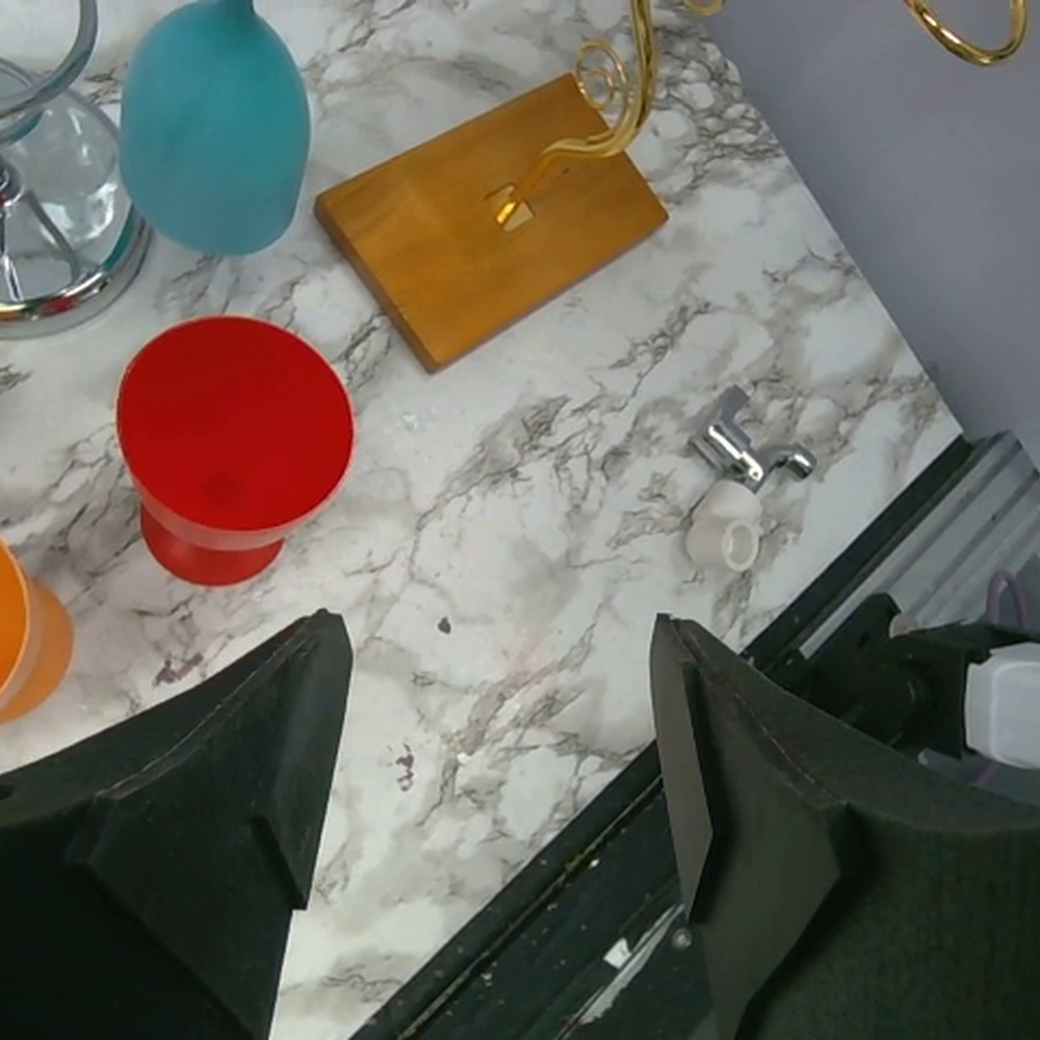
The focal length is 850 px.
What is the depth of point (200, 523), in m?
0.299
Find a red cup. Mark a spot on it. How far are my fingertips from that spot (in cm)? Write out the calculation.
Where the fingertips would meet: at (497, 638), depth ≈ 14.9 cm
Red cup: at (232, 412), depth ≈ 32.3 cm
Ahead = object depth - fingertip depth = 32.3 - 14.9 = 17.4 cm
Right of the fingertips ≈ -10.9 cm
Down from the fingertips ≈ -6.4 cm
Total distance = √(ahead² + right² + down²) = √(17.4² + (-10.9)² + (-6.4)²) = 21.5 cm
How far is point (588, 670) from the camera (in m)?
0.531
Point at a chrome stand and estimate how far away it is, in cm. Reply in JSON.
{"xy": [11, 239], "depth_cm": 42.7}
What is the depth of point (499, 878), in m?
0.487
